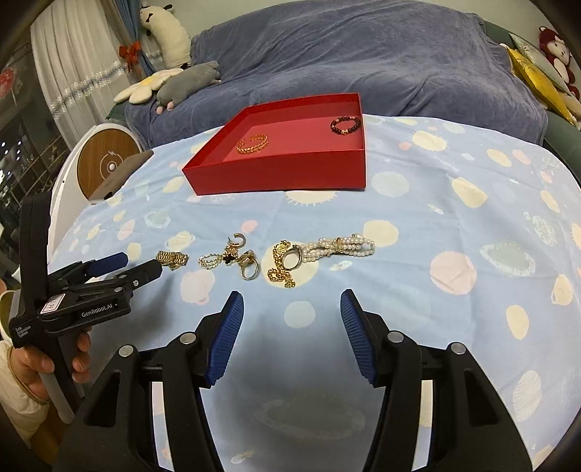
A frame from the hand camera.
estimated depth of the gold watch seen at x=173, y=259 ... 8.8 inches
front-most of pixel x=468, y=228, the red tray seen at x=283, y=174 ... Pixel x=468, y=228
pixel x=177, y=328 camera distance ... 6.9 inches
